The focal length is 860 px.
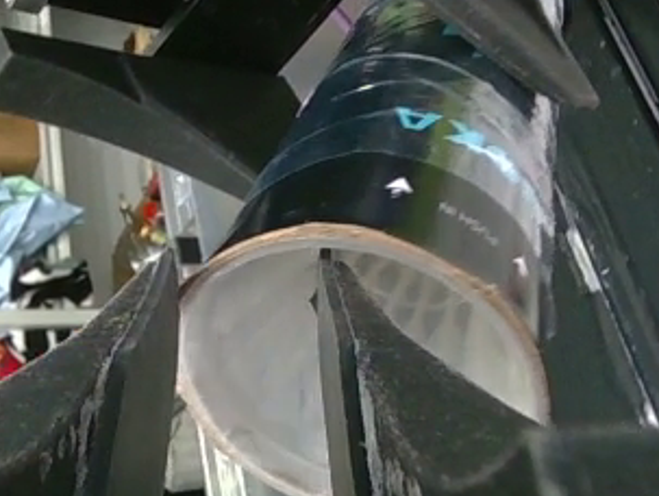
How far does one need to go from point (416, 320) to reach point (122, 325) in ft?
0.22

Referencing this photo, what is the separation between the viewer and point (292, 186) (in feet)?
0.50

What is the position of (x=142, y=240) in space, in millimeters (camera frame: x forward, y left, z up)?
(2309, 509, 23)

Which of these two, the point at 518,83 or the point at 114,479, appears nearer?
the point at 114,479

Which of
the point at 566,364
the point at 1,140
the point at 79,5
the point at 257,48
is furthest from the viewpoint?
the point at 1,140

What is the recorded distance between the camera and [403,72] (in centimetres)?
18.1

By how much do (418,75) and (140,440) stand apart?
0.11 meters

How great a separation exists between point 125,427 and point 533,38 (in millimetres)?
148

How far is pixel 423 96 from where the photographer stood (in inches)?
6.74

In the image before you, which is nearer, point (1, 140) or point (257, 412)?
point (257, 412)

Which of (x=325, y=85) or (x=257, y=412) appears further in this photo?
(x=325, y=85)

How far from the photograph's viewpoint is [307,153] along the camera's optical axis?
0.534 feet

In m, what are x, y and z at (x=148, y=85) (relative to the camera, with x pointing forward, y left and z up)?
(0.223, 0.048, 0.043)

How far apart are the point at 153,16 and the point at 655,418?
0.30 m

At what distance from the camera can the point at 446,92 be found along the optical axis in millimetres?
175

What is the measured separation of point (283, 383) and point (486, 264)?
1.94 inches

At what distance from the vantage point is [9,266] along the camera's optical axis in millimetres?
2004

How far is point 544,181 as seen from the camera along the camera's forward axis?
0.18 metres

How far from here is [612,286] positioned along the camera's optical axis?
1.428 feet

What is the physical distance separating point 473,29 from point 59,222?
207.3 centimetres

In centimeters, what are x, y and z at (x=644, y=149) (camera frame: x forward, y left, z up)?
(41.9, -15.3, 4.9)

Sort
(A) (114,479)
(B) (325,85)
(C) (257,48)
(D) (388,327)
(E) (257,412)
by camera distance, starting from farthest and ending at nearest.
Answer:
(C) (257,48) → (B) (325,85) → (E) (257,412) → (D) (388,327) → (A) (114,479)

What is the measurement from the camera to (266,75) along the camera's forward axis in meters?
0.27
